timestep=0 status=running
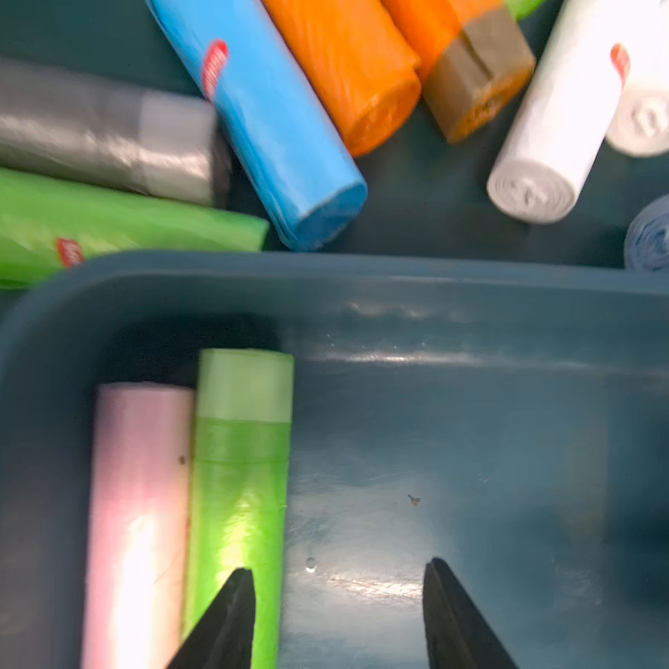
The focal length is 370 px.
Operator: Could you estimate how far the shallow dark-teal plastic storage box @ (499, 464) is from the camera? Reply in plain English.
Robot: It's 7.9 inches away.
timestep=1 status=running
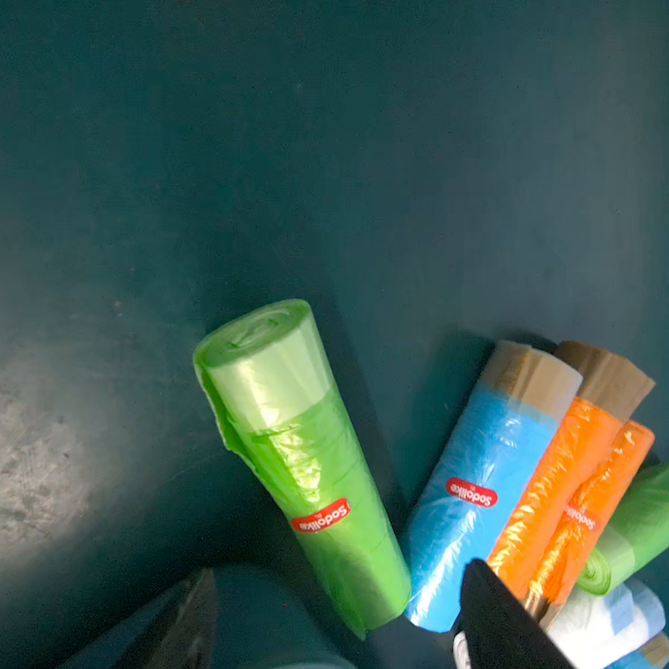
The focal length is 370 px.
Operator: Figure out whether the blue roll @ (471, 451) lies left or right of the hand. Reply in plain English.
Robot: It's right for the blue roll @ (471, 451).
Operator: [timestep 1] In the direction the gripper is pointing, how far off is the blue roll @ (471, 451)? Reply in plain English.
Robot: 3.4 inches or so.
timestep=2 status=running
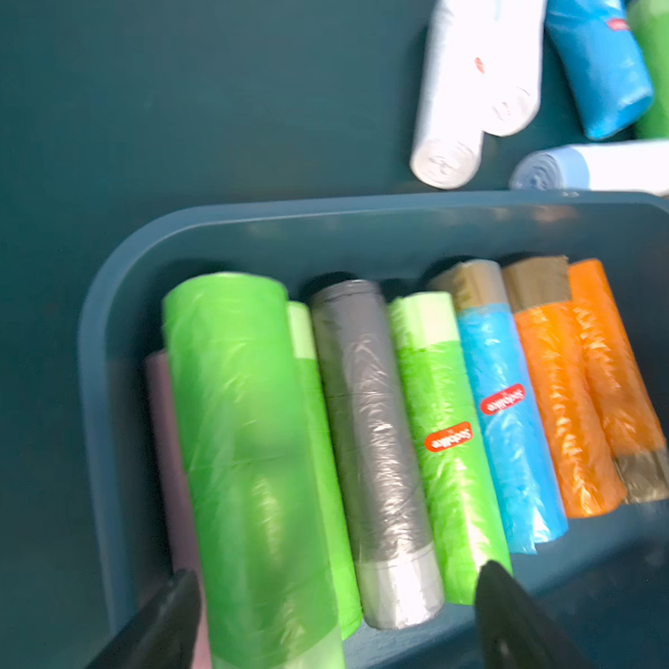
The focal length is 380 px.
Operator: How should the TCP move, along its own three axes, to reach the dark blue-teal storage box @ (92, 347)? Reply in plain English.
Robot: You'd move 3.2 inches left, 1.4 inches up and 2.0 inches forward.
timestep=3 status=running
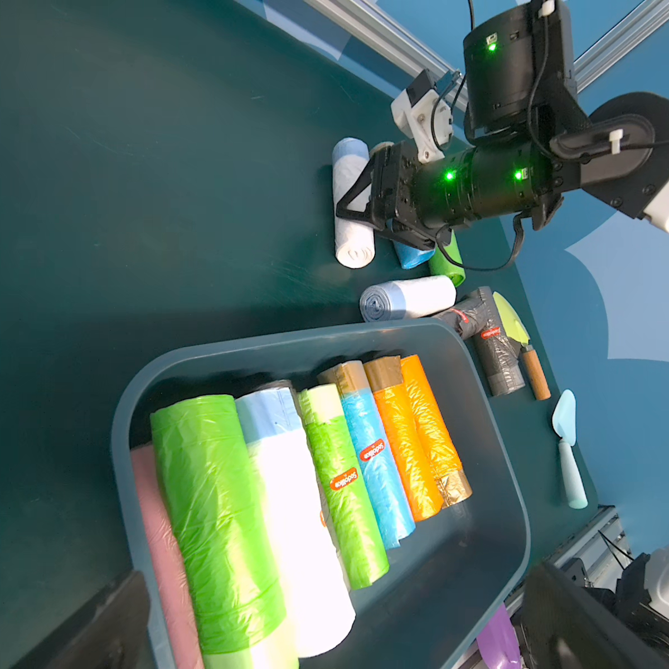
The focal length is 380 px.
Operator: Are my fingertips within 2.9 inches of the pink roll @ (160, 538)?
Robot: No
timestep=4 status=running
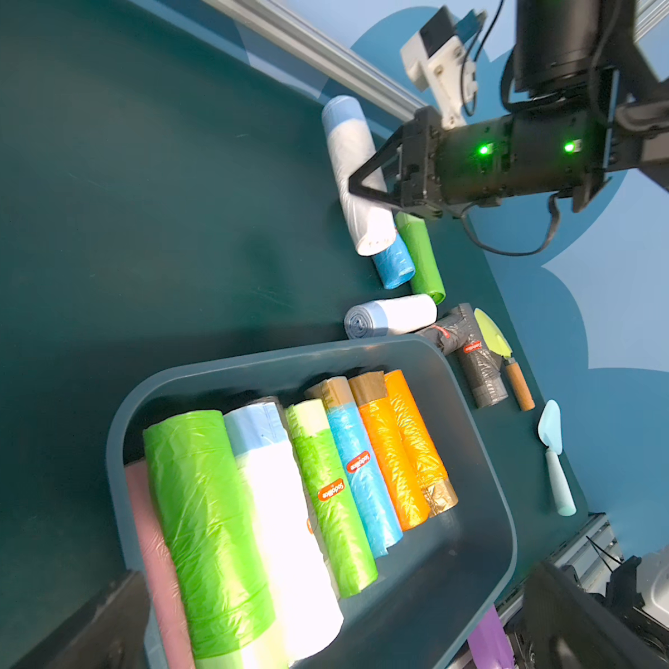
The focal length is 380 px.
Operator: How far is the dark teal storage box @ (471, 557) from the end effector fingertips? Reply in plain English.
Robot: Roughly 14.2 inches.
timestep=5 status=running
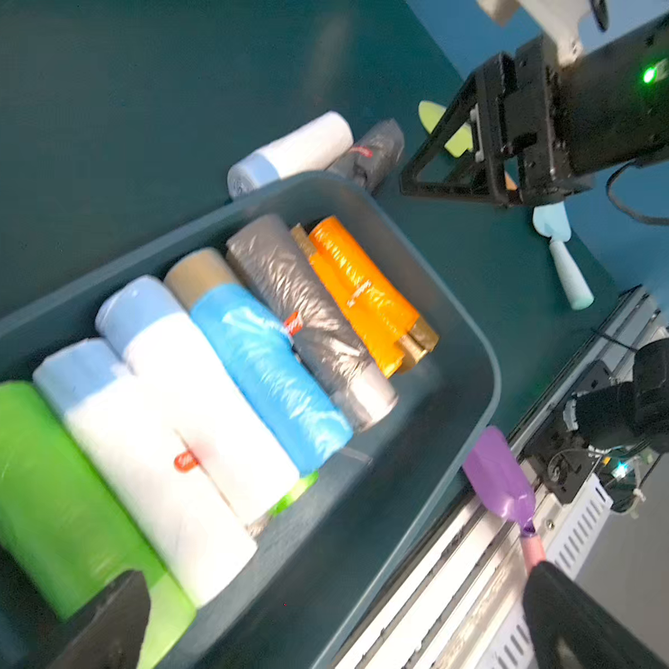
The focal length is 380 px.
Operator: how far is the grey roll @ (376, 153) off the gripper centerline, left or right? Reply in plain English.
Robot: Maybe 1.8 inches right.
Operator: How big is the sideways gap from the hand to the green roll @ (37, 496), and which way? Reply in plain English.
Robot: Should be 5.3 inches left.
